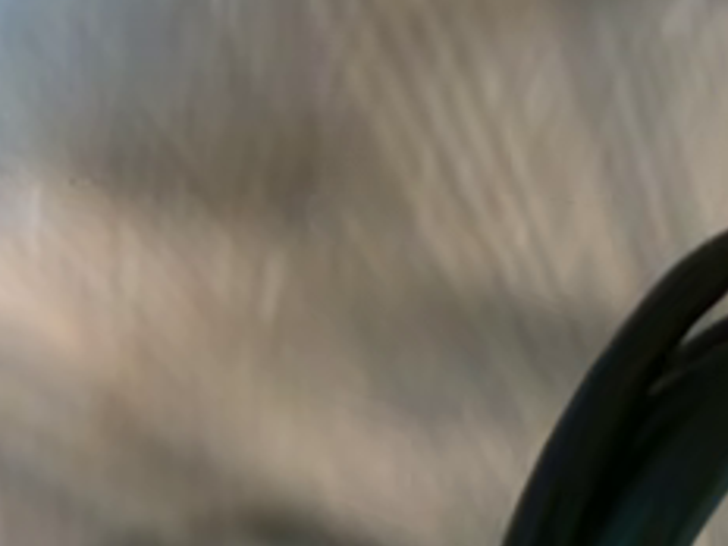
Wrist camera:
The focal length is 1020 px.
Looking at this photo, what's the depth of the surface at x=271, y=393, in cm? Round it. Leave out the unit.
17
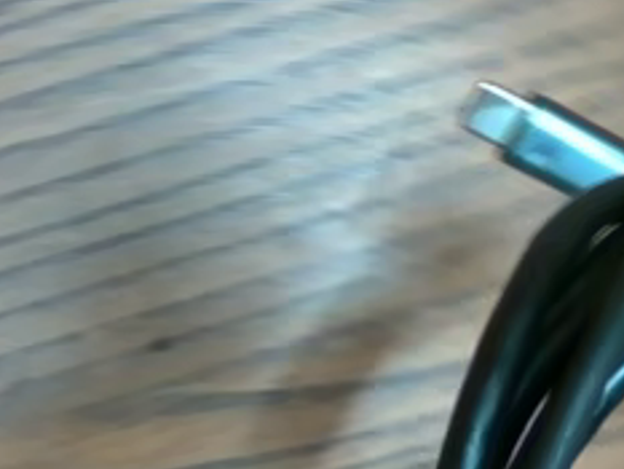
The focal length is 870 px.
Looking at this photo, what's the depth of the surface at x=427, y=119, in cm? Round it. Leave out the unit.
18
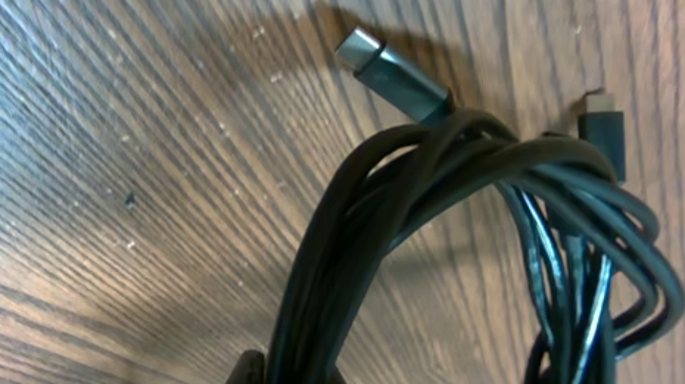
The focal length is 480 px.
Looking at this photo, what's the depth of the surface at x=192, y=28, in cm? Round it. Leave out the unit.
11
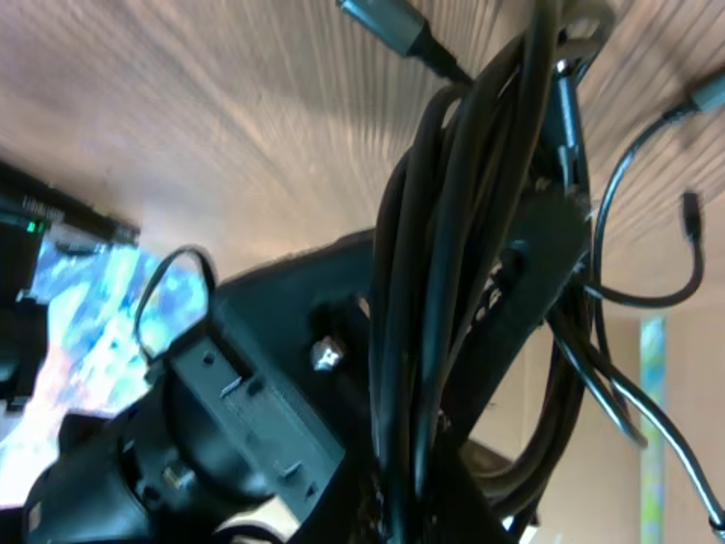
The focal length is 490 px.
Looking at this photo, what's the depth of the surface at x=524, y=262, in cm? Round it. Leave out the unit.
11
